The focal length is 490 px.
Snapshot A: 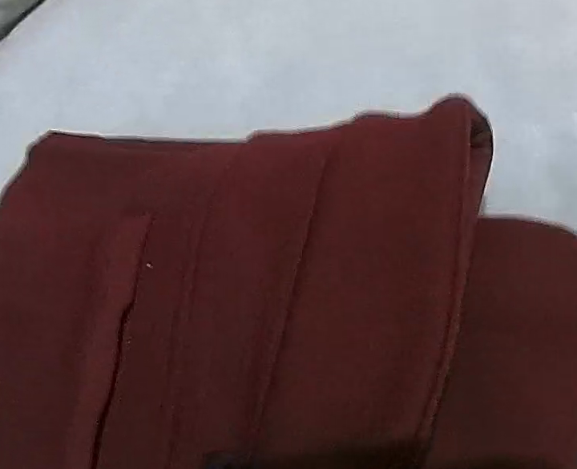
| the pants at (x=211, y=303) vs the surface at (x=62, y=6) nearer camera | The pants at (x=211, y=303). |
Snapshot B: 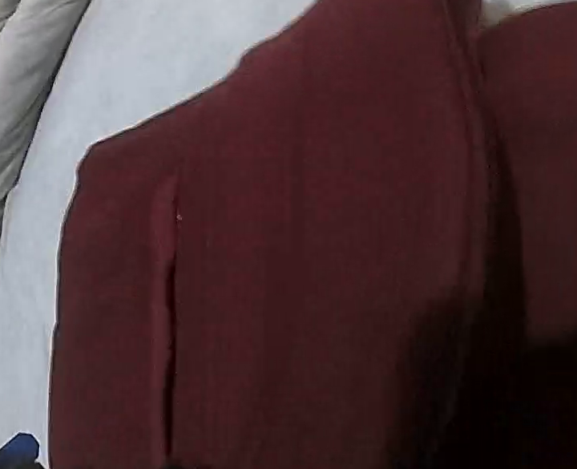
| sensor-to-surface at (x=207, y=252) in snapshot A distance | 0.162 m. |
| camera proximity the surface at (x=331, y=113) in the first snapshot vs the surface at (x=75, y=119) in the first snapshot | The surface at (x=331, y=113) in the first snapshot. |
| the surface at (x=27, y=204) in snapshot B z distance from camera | 0.646 m. |
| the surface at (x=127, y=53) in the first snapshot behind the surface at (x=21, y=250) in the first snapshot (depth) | 0.196 m. |
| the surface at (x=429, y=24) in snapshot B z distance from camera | 0.113 m. |
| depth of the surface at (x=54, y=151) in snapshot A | 0.249 m. |
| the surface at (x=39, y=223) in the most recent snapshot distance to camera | 0.566 m. |
